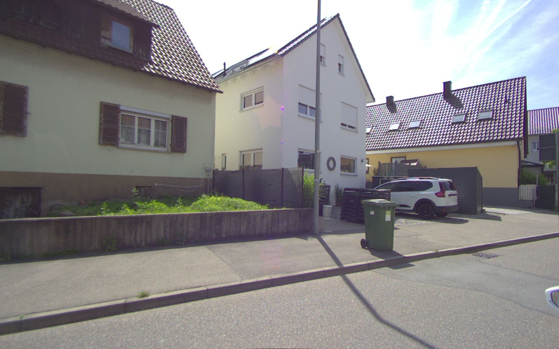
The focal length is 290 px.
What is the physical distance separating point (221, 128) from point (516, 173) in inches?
692

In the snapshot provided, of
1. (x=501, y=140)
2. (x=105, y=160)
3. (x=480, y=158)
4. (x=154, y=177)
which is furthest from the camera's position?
(x=480, y=158)

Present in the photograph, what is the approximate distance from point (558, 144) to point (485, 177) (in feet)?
12.4

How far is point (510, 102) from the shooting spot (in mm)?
18636

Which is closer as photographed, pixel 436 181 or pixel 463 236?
pixel 463 236

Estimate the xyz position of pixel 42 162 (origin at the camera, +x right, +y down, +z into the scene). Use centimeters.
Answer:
(-676, -39, 810)

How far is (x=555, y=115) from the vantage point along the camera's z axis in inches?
1251

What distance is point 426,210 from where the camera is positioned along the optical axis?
1160 cm

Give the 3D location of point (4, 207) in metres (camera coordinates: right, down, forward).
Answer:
(-7.29, 0.79, 7.54)

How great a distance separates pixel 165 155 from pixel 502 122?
19513 millimetres

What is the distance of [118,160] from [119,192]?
3.33 feet

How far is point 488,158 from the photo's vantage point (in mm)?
17979

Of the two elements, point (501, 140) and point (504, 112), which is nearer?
point (501, 140)

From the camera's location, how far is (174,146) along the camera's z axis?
10724 millimetres

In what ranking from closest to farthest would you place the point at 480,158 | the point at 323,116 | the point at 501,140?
the point at 323,116 < the point at 501,140 < the point at 480,158

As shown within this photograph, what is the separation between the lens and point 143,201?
342 inches

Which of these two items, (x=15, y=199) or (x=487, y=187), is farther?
(x=487, y=187)

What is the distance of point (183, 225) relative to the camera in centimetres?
671

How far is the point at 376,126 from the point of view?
79.5ft

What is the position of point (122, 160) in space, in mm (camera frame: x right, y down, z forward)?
(-5302, -525, 9563)

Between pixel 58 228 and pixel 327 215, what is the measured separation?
8.46 m

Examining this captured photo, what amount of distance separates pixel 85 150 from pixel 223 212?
517 cm

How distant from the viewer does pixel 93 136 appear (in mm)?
8974
